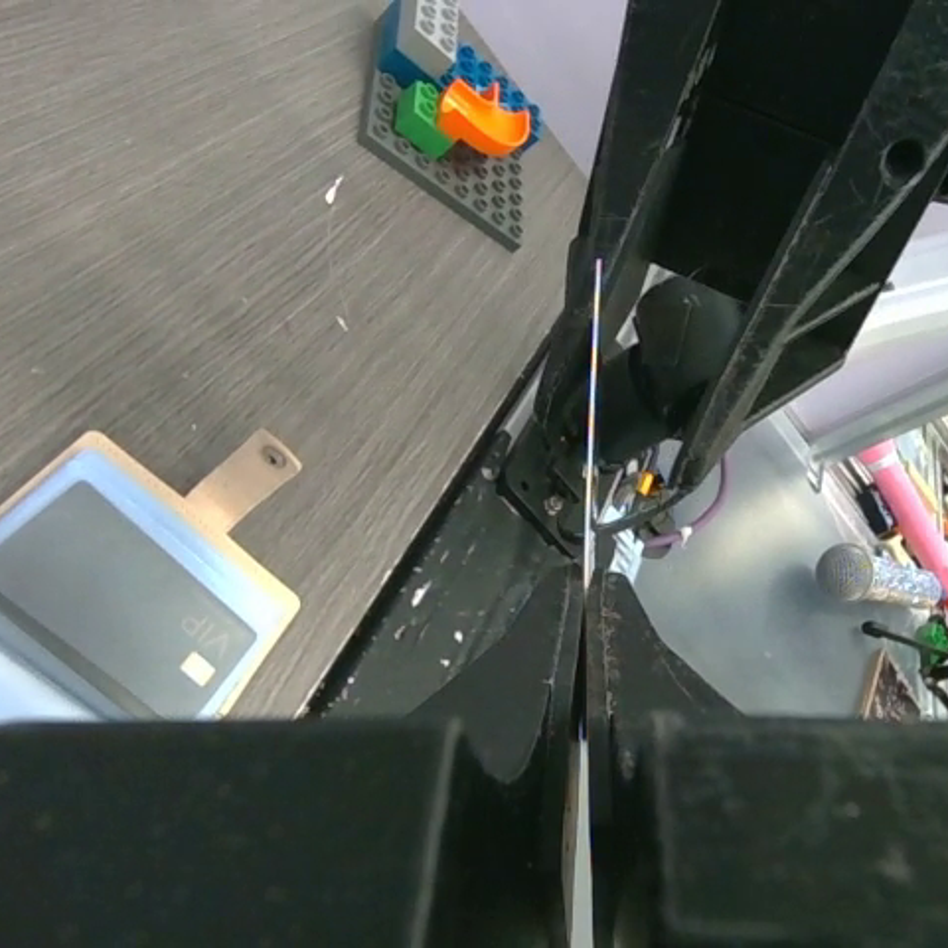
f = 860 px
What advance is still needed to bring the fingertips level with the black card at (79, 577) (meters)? 0.076 m.
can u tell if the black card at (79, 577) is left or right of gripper Hmm, left.
